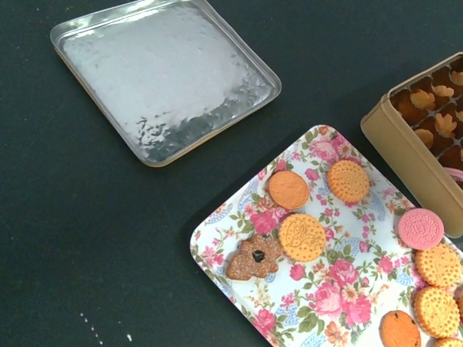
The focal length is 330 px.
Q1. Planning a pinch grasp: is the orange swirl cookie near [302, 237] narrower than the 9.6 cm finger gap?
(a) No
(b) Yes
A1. (b) Yes

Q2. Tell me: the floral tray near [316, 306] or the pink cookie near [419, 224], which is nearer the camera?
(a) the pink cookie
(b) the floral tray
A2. (b) the floral tray

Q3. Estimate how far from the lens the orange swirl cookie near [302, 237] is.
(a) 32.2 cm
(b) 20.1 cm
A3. (a) 32.2 cm

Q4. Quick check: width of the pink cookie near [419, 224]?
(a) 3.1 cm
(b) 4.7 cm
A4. (b) 4.7 cm

